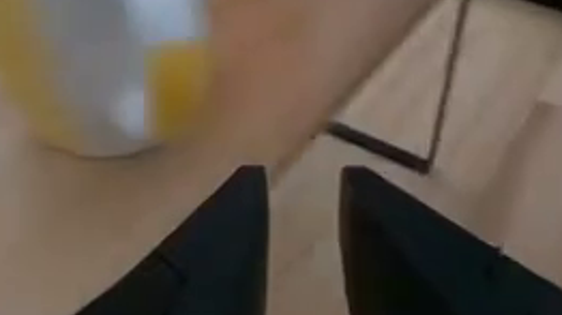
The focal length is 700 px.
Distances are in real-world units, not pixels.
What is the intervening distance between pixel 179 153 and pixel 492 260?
0.533 feet

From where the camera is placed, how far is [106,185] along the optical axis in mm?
217

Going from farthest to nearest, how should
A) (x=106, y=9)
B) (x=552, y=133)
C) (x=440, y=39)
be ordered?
(x=440, y=39)
(x=552, y=133)
(x=106, y=9)

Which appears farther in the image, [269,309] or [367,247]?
[269,309]

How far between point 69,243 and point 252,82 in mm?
90

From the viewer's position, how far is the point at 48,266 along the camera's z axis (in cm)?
19.5

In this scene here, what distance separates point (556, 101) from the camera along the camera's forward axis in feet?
1.561

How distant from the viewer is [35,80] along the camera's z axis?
18.9cm

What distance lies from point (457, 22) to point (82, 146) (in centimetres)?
37.9

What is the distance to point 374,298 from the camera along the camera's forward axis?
90mm

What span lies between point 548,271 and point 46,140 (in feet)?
0.901

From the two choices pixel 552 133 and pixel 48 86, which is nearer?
pixel 48 86

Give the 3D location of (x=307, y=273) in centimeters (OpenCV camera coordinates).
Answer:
(1.3, 6.0, 37.4)

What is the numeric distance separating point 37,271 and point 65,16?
0.072 m

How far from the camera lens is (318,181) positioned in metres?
0.423

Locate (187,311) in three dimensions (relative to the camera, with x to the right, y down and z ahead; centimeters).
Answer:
(-0.9, 1.4, 6.4)

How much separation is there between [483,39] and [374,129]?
137 millimetres

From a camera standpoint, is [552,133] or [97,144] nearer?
[97,144]

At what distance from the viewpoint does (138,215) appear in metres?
0.209

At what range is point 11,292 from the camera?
0.189 meters

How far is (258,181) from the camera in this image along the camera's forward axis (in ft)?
0.332

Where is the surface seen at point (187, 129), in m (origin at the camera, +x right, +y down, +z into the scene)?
(-0.032, -0.010, 0.235)

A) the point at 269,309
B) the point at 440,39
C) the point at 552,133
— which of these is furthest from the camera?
the point at 440,39
